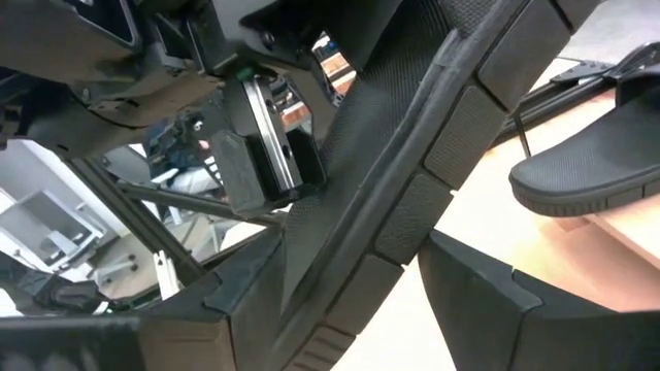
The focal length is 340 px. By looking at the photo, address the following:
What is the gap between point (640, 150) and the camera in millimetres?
267

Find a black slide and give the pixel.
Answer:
[433,155]

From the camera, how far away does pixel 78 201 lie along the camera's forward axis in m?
2.82

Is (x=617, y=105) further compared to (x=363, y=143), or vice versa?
(x=617, y=105)

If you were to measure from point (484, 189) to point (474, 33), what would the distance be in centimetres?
38.8

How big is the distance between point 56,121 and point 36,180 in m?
3.32

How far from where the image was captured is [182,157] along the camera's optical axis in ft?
5.26

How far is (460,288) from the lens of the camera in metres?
0.08

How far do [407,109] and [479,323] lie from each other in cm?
6.0

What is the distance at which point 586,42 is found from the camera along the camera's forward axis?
2417 mm

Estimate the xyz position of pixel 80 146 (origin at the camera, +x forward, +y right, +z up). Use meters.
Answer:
(0.168, -0.125, 0.018)

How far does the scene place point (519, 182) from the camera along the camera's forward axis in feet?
0.97

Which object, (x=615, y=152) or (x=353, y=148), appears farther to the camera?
(x=615, y=152)

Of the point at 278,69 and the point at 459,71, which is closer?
the point at 459,71

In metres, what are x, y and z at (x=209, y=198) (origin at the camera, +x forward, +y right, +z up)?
(0.532, -0.186, -0.024)

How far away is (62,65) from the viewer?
107mm

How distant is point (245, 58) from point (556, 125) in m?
0.50

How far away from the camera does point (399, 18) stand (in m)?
0.12
